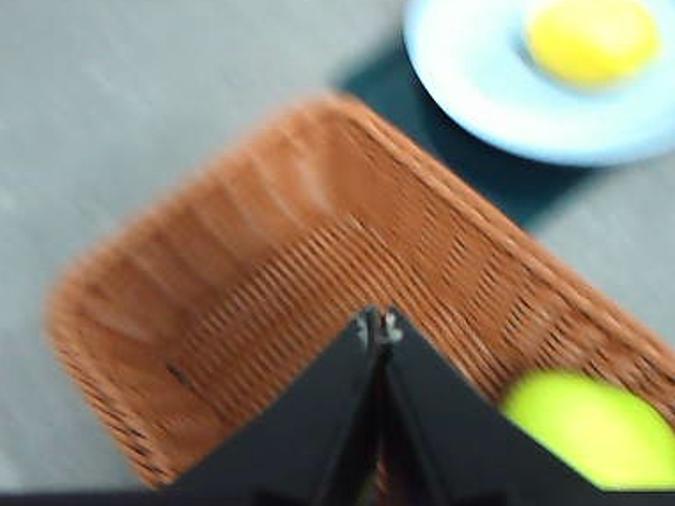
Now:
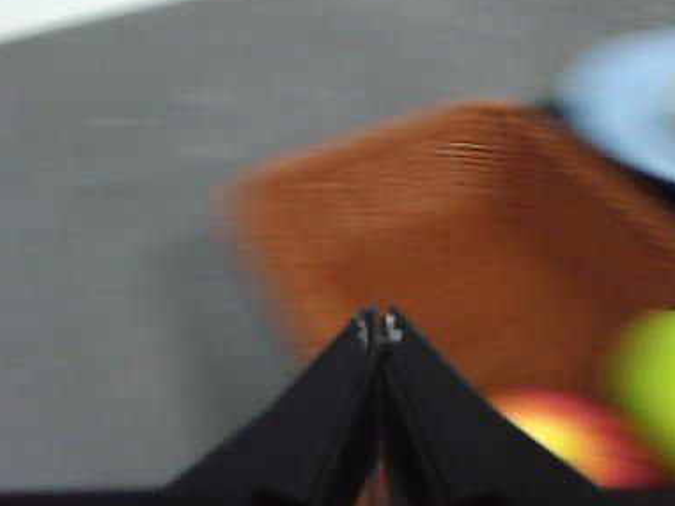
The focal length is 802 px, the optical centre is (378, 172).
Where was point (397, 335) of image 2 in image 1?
on the gripper
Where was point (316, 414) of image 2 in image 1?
on the gripper
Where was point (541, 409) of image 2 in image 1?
out of view
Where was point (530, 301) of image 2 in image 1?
hidden
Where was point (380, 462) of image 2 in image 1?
on the gripper
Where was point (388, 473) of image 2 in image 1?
on the gripper
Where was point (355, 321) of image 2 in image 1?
on the gripper
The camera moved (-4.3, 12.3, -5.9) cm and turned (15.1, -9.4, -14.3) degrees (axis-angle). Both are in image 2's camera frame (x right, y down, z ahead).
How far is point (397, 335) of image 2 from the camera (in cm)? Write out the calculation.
Same point in image 1: it moves with the camera, so can't triangulate
Depth by eye ≈ 11.8 cm
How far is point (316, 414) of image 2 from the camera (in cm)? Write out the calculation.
Same point in image 1: it moves with the camera, so can't triangulate
Depth by eye ≈ 9.3 cm
